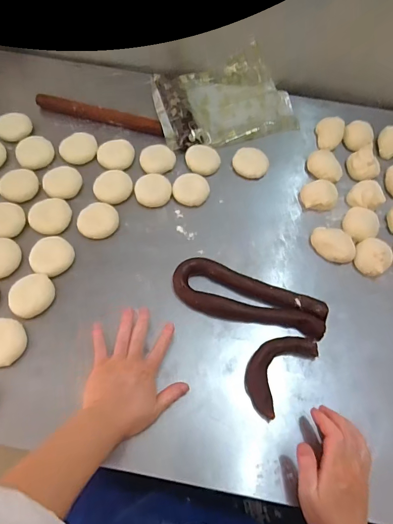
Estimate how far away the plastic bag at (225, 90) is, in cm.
78.2
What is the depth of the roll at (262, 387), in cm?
53.9
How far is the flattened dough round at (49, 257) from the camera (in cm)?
60.1
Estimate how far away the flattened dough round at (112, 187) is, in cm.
67.6
